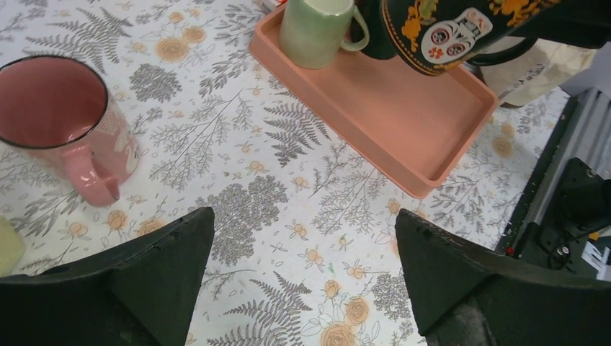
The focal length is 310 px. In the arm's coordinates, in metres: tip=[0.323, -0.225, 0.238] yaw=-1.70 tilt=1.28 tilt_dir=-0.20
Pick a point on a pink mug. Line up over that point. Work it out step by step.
Pink mug: at (54, 108)
Spot straight below the gripper: (258, 267)
Offset right in the picture ≈ -0.206 m
Offset up in the picture ≈ 0.128 m
Picture right, in the arm's axes = (cos(yaw), sin(yaw)) = (cos(-1.70), sin(-1.70)) = (-0.129, -0.992)
Picture up, in the arm's axes = (-sin(yaw), cos(yaw)) = (0.992, -0.129)
Move = offset right × picture right + offset up × picture up = -0.206 × (-0.129, -0.992) + 0.128 × (0.992, -0.129) = (0.154, 0.188) m
New position = tip + move = (0.323, -0.225) + (0.154, 0.188) = (0.477, -0.037) m
Length of the move = √(0.154² + 0.188²) = 0.243 m
Lined up before the move (within 0.02 m)? 0.243 ≥ 0.02, so no
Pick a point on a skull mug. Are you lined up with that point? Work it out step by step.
Skull mug: at (447, 29)
Spot straight below the gripper: (258, 267)
Offset right in the picture ≈ 0.127 m
Offset up in the picture ≈ 0.177 m
Picture right, in the arm's axes = (cos(yaw), sin(yaw)) = (cos(-1.70), sin(-1.70)) = (-0.129, -0.992)
Picture up, in the arm's axes = (-sin(yaw), cos(yaw)) = (0.992, -0.129)
Move = offset right × picture right + offset up × picture up = 0.127 × (-0.129, -0.992) + 0.177 × (0.992, -0.129) = (0.159, -0.149) m
New position = tip + move = (0.323, -0.225) + (0.159, -0.149) = (0.482, -0.374) m
Length of the move = √(0.159² + (-0.149)²) = 0.218 m
Lined up (within 0.02 m)? 0.218 ≥ 0.02, so no
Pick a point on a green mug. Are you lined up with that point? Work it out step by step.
Green mug: at (317, 29)
Spot straight below the gripper: (258, 267)
Offset right in the picture ≈ 0.045 m
Offset up in the picture ≈ 0.275 m
Picture right, in the arm's axes = (cos(yaw), sin(yaw)) = (cos(-1.70), sin(-1.70)) = (-0.129, -0.992)
Picture up, in the arm's axes = (-sin(yaw), cos(yaw)) = (0.992, -0.129)
Move = offset right × picture right + offset up × picture up = 0.045 × (-0.129, -0.992) + 0.275 × (0.992, -0.129) = (0.267, -0.080) m
New position = tip + move = (0.323, -0.225) + (0.267, -0.080) = (0.590, -0.305) m
Length of the move = √(0.267² + (-0.080)²) = 0.279 m
Lined up (within 0.02 m)? 0.279 ≥ 0.02, so no
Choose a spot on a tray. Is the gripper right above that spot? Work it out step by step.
Tray: at (403, 122)
Spot straight below the gripper: (258, 267)
Offset right in the picture ≈ 0.198 m
Offset up in the picture ≈ 0.210 m
Picture right, in the arm's axes = (cos(yaw), sin(yaw)) = (cos(-1.70), sin(-1.70)) = (-0.129, -0.992)
Picture up, in the arm's axes = (-sin(yaw), cos(yaw)) = (0.992, -0.129)
Move = offset right × picture right + offset up × picture up = 0.198 × (-0.129, -0.992) + 0.210 × (0.992, -0.129) = (0.183, -0.224) m
New position = tip + move = (0.323, -0.225) + (0.183, -0.224) = (0.506, -0.449) m
Length of the move = √(0.183² + (-0.224)²) = 0.289 m
Lined up (within 0.02 m)? 0.289 ≥ 0.02, so no
